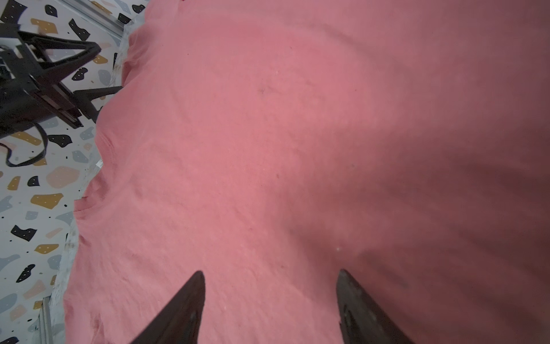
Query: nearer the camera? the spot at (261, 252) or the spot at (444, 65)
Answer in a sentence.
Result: Between the spot at (261, 252) and the spot at (444, 65), the lens is nearest to the spot at (444, 65).
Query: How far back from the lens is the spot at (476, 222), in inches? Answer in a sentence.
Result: The spot at (476, 222) sits 3.1 inches from the camera.
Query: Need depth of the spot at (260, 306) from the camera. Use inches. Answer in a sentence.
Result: From the viewpoint of this photo, the spot at (260, 306) is 5.1 inches away.
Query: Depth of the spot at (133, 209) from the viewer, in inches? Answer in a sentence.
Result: Seen from the camera, the spot at (133, 209) lies at a depth of 10.0 inches.
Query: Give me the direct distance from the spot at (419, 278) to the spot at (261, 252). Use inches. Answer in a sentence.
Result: Going straight from the spot at (419, 278) to the spot at (261, 252) covers 3.5 inches.
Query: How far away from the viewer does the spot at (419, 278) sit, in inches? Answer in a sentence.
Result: The spot at (419, 278) appears at a camera distance of 3.4 inches.
